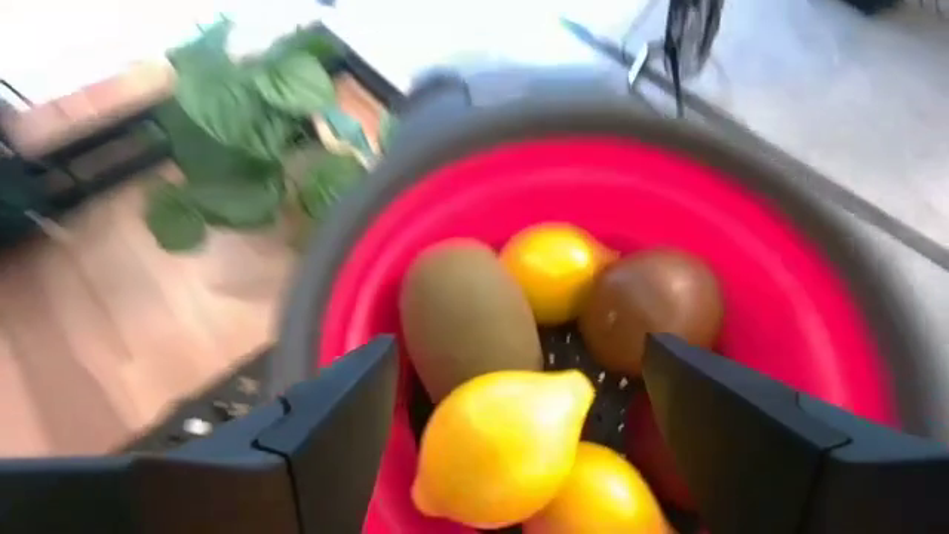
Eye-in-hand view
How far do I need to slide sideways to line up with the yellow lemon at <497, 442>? Looks like 7 millimetres left.
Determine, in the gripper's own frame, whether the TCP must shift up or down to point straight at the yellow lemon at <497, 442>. The gripper should go down.
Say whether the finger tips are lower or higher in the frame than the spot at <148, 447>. In the frame, the finger tips appear higher than the spot at <148, 447>.
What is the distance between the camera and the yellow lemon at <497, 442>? Close to 135 millimetres.
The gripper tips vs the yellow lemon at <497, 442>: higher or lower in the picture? The gripper tips are higher in the picture.
